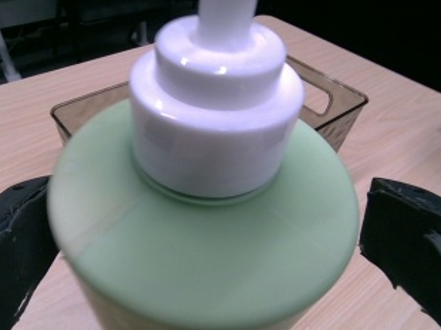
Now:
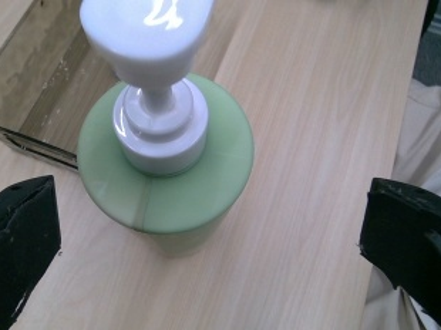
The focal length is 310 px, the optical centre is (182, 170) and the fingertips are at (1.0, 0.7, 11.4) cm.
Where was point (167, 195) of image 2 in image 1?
[151, 226]
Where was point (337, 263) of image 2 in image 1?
out of view
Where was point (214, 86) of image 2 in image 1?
[314, 134]
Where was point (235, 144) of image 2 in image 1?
[320, 224]
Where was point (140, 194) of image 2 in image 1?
[115, 204]
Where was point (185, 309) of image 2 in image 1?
out of view
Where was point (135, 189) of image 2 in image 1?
[112, 193]
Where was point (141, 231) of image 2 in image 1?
[74, 267]
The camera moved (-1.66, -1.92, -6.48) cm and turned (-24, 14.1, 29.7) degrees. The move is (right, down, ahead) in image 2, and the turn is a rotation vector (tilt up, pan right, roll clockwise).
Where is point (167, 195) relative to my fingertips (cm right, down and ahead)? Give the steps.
Same point in image 1: (151, 226)
Lens distortion: small
Without the rotation = (151, 226) rotated by (24, -14.1, -29.7) degrees = (73, 128)
Disparity in x = 73 − 167 = -94 px
Pixels from centre = 73 − 182 = -109 px
Depth = (focal length × move right − pixels from centre × move ahead) ÷ disparity = (310 × (-1.66) − (-109) × (-6.48)) ÷ (-94) = (-514.6 − 706.32) ÷ (-94) = -1220.92 ÷ (-94) = 13.0 cm
Right of the camera = (x − centre x) × depth ÷ focal length = (167 − 182) × 13.0 ÷ 310 = -0.6 cm
Down from the camera = (y − centre y) × depth ÷ focal length = (195 − 170) × 13.0 ÷ 310 = 1.0 cm
Offset = (right, down, depth) − fingertips = (-0.6, 1.0, 13.0) − (1.0, 0.7, 11.4) = (-1.6, 0.3, 1.6) cm
Would the fingertips close on that exact spot? maybe
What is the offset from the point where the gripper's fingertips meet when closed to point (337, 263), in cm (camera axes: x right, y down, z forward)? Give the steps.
Same point in image 1: out of view, so can't triangulate
Depth ≈ 29.2 cm
Right of the camera ≈ 14.8 cm
Down from the camera ≈ 8.8 cm
Offset = (right, down, depth) − fingertips = (14.8, 8.8, 29.2) − (1.0, 0.7, 11.4) = (13.8, 8.1, 17.8) cm
Would the fingertips close on that exact spot? no
